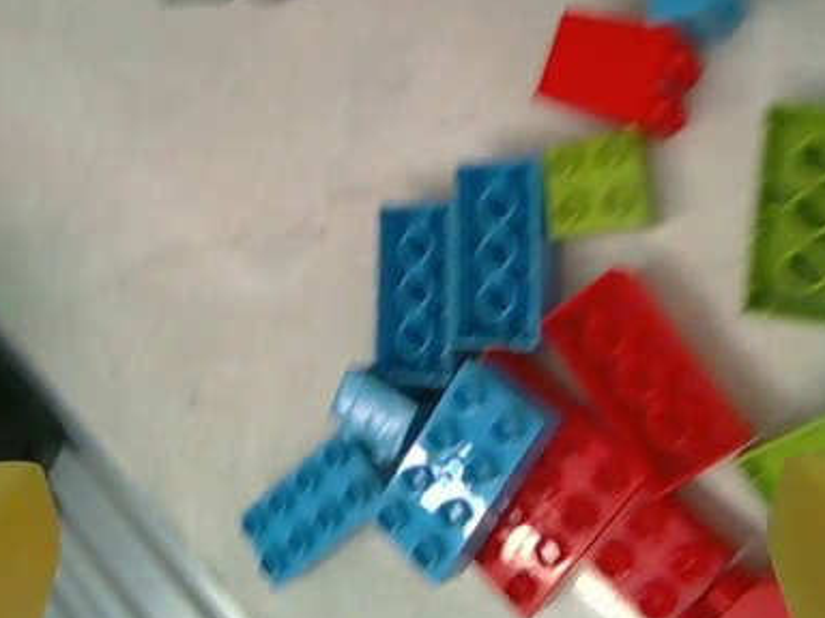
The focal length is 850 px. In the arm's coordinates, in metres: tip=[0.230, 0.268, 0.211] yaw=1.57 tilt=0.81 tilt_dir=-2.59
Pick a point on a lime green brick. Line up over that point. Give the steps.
Lime green brick: pixel (600, 194)
Going straight down, the gripper lands at: (709, 412)
Error right in the image ≈ -0.028 m
Error up in the image ≈ 0.068 m
Image right, in the arm's axes = (cos(yaw), sin(yaw)) = (cos(1.57), sin(1.57)) = (0.001, 1.000)
Image up, in the arm's axes = (-sin(yaw), cos(yaw)) = (-1.000, 0.001)
Move = error right · image right + error up · image up = -0.028 · (0.001, 1.000) + 0.068 · (-1.000, 0.001) = (-0.068, -0.028) m
Goal = tip + move = (0.230, 0.268) + (-0.068, -0.028) = (0.162, 0.240) m
Distance to move = √((-0.068)² + (-0.028)²) = 0.074 m
Lined up before moving (within 0.02 m)? 0.074 ≥ 0.02, so no
